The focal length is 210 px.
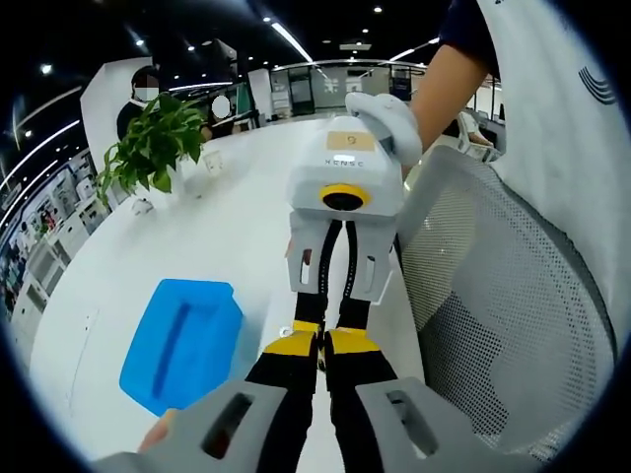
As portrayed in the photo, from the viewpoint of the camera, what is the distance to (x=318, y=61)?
4.196 meters

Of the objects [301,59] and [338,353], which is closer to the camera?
[338,353]

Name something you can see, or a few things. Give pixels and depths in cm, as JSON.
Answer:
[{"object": "container", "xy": [182, 340], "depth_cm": 20.1}]

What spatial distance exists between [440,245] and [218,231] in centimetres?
39.2

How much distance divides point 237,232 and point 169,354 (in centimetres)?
25.3

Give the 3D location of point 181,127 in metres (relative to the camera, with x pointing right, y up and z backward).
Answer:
(-0.358, 0.289, -0.399)

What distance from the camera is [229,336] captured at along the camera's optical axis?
19.1 cm

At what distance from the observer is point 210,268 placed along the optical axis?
0.997 feet

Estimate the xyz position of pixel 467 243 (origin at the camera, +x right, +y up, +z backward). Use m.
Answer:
(0.180, -0.007, -0.205)

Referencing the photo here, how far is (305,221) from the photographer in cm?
16.1

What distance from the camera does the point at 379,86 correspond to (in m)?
4.402

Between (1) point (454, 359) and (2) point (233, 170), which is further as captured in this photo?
(2) point (233, 170)

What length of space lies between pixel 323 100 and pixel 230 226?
5.940 metres

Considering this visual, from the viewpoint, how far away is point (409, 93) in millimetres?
4228

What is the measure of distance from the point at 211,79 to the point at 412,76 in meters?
5.580

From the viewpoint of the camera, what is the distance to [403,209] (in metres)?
0.318

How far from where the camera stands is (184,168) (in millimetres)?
876

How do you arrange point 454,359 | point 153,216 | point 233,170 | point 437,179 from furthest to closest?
point 233,170 → point 153,216 → point 437,179 → point 454,359
